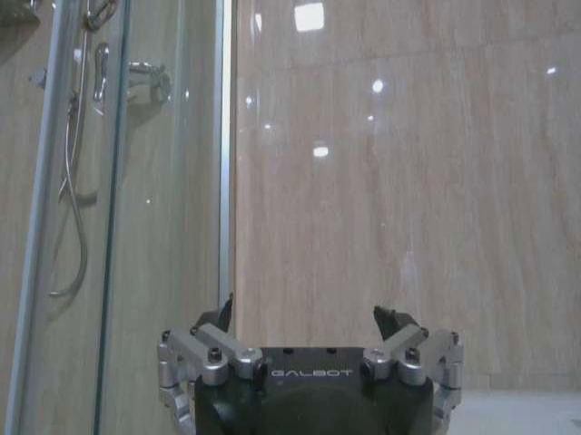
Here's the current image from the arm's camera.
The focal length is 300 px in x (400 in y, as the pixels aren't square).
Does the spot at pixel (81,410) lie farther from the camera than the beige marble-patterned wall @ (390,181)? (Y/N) N
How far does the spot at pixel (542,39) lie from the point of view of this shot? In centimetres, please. 73 cm
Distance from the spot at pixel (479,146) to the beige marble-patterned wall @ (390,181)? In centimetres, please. 22 cm
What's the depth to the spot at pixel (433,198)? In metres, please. 0.71 m
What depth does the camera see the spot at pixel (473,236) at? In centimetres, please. 68 cm
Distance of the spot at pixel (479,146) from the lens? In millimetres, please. 715 mm
